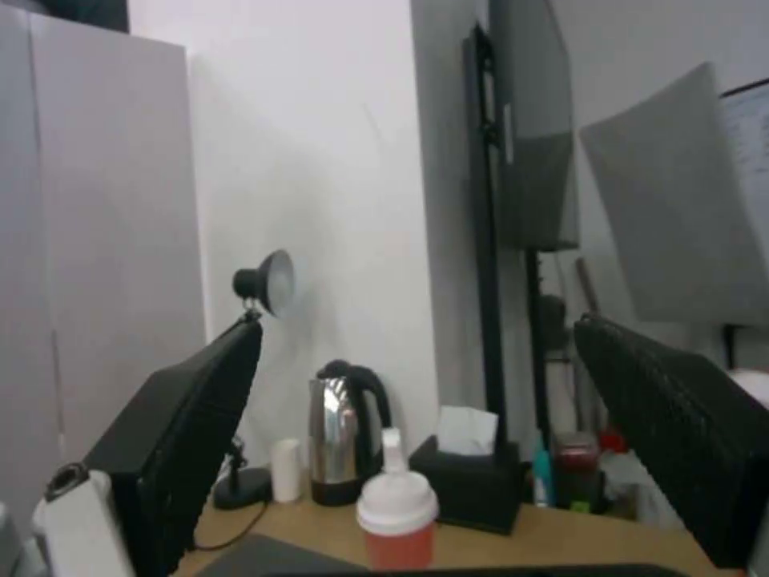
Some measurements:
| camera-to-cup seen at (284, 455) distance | 89 cm |
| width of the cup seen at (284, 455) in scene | 7 cm |
